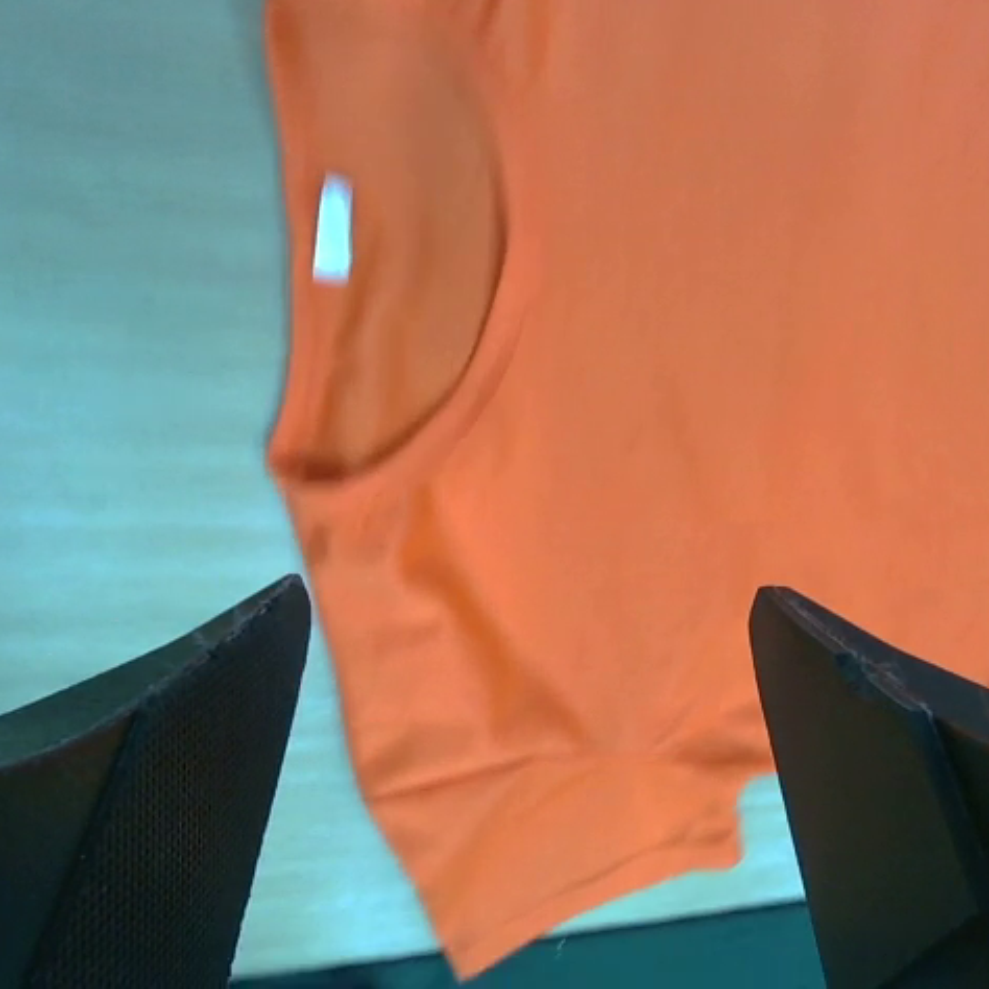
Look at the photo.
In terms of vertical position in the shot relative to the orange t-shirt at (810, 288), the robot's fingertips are further down.
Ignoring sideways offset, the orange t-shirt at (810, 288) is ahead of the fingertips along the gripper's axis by 0.193 meters.
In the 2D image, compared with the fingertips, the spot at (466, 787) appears lower.
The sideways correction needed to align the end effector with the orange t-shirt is 0.109 meters to the right.
